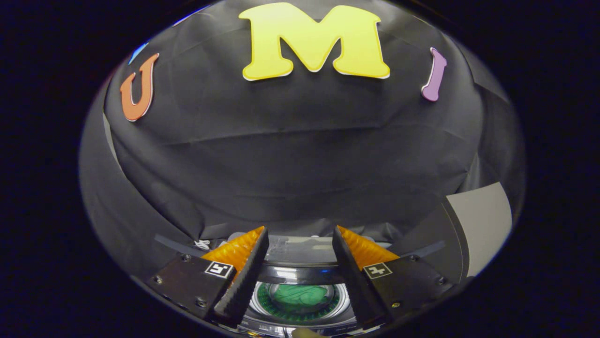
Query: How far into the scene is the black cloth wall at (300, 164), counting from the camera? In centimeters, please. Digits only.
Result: 47.8
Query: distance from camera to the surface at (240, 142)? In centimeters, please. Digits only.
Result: 40.1
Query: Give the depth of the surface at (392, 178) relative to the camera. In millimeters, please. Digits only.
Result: 550
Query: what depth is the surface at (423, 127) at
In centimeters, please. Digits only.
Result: 39.5
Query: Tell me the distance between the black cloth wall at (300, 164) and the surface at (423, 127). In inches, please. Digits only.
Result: 18.9
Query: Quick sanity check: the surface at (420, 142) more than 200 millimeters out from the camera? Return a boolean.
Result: True
